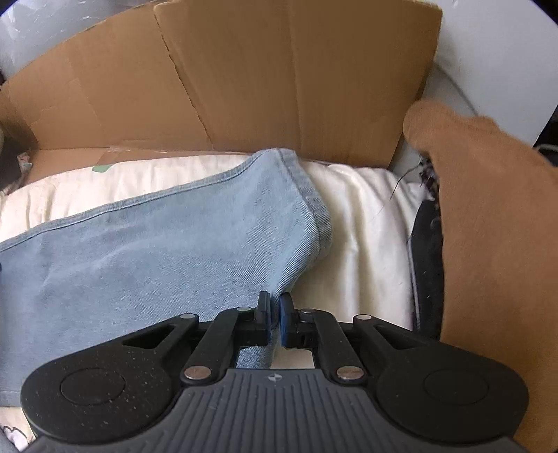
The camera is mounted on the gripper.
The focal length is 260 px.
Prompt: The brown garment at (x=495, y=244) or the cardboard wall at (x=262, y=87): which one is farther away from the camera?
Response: The cardboard wall.

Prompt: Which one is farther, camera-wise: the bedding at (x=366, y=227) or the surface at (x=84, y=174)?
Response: The surface at (x=84, y=174).

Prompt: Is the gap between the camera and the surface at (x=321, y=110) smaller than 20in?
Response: Yes.

